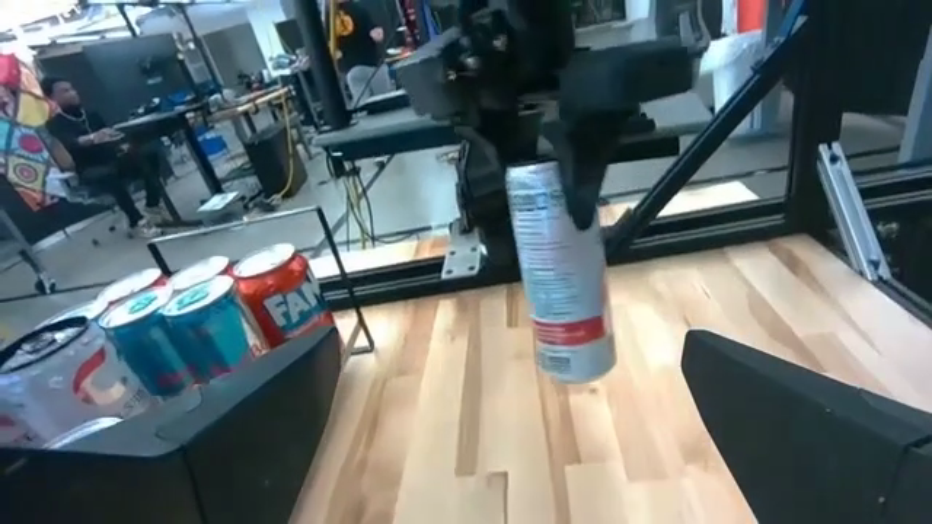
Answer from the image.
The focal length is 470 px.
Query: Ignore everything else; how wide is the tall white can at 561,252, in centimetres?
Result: That'd be about 5.5 cm.
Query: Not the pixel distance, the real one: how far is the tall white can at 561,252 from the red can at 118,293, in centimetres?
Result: roughly 38.1 cm
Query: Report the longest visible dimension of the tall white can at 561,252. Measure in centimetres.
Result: Approximately 15.3 cm.
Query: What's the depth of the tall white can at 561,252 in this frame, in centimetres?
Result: 30.2 cm.
